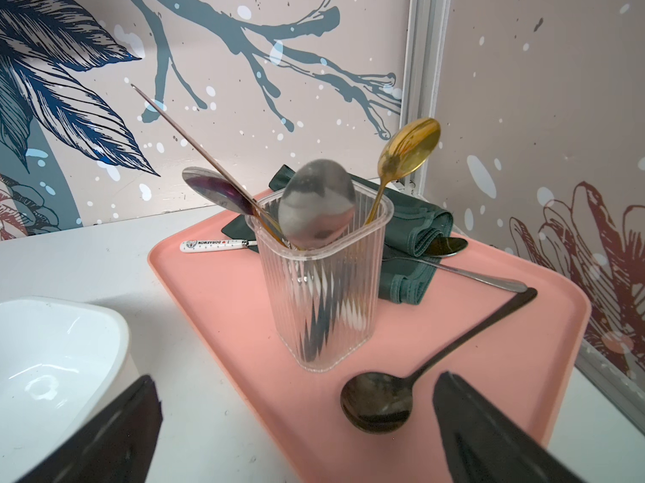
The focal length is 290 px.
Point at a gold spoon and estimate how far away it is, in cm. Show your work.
Pixel: (412, 143)
Opposite edges: (381, 154), (405, 176)
Size in pixels = √((405 - 381)² + (176 - 154)²) = 33 px
Actual size ≈ 2.3 cm
Distance from the camera = focal length · actual size / size in pixels = 290 · 2.3 / 33 = 20.2 cm
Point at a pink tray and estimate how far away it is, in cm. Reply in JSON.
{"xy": [514, 361], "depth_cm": 21.6}
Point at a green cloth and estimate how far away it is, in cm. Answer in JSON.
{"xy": [421, 221], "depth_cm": 31.7}
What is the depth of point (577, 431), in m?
0.179
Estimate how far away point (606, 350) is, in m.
0.263
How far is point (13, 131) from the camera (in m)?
0.428
